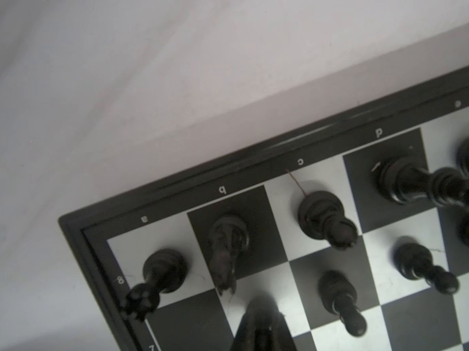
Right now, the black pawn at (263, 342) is 1.0 centimetres from the gripper tips.
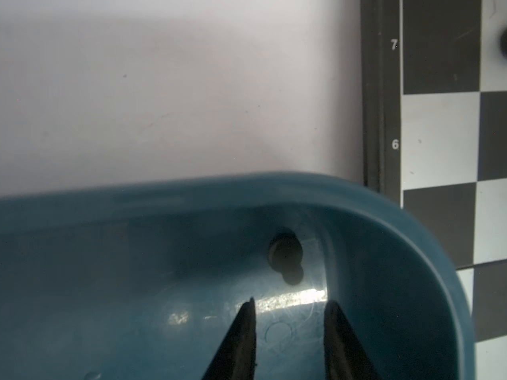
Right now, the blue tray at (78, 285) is 8.5 centimetres from the gripper tips.
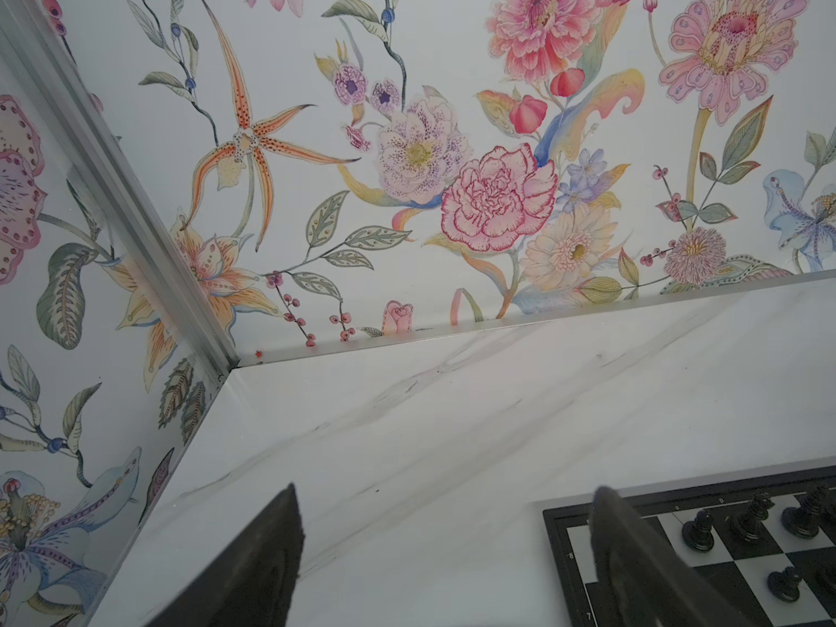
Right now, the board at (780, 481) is 34.9 centimetres from the gripper tips.
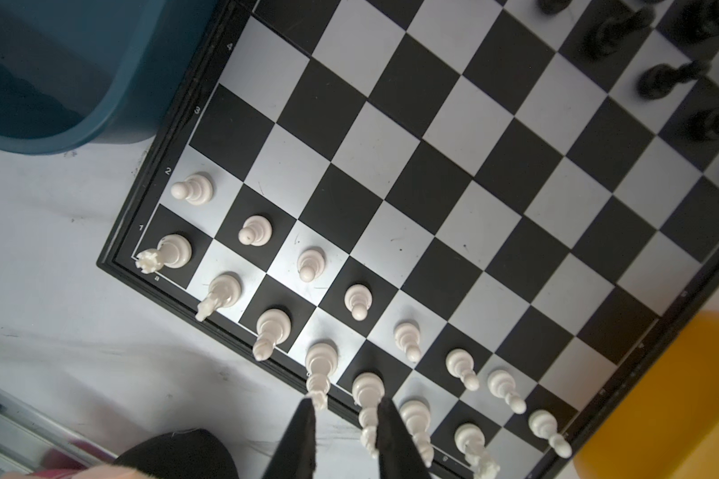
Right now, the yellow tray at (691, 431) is 19.0 centimetres from the gripper tips.
